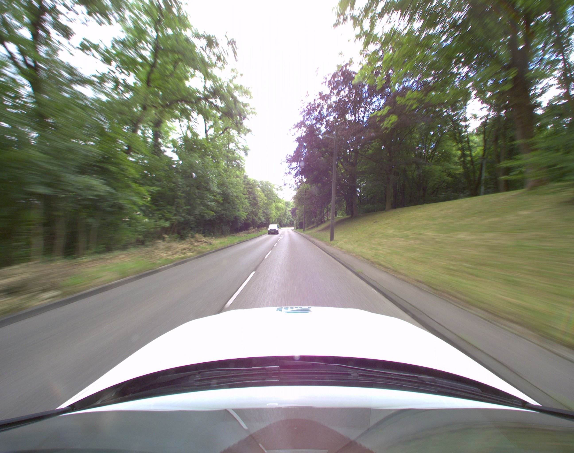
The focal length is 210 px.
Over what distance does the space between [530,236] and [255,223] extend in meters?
47.2

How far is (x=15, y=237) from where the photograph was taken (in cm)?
665

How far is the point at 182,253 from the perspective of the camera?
10.2 meters

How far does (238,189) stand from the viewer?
82.2 ft

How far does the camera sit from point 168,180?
55.0ft

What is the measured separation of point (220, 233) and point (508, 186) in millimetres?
29013

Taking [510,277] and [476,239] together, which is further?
[476,239]

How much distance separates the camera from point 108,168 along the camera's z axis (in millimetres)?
8783

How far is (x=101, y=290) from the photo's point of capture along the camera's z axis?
16.8 ft

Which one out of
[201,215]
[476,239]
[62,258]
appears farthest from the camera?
[201,215]

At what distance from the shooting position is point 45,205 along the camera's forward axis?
8044 millimetres

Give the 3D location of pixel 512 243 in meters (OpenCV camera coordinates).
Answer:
(6.12, 0.50, 5.92)

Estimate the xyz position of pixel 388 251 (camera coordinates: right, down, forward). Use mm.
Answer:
(4203, 1125, 9238)

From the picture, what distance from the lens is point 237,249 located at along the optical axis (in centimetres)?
1459

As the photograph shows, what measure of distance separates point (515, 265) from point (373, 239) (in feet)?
29.4

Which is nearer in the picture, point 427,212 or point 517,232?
point 517,232

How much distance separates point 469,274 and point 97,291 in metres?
8.69

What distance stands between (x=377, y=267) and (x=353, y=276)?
4.67 feet

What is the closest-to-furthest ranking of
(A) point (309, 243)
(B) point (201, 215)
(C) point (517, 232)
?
(C) point (517, 232) < (A) point (309, 243) < (B) point (201, 215)

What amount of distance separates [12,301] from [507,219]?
1377 cm

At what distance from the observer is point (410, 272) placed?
6043 millimetres

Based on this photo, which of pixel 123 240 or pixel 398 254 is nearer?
pixel 398 254

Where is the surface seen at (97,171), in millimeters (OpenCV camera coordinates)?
(-8021, -2207, 8898)
